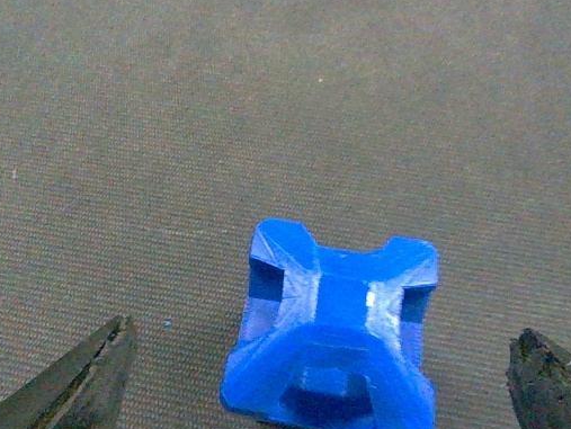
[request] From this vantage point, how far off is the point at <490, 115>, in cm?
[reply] approx. 23.5 centimetres
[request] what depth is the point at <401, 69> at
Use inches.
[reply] approx. 9.9 inches
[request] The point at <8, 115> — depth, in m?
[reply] approx. 0.232 metres
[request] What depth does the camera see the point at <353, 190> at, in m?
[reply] approx. 0.194 metres
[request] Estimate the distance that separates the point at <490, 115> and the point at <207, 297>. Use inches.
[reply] approx. 6.8 inches
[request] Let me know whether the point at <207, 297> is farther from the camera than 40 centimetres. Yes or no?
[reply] no
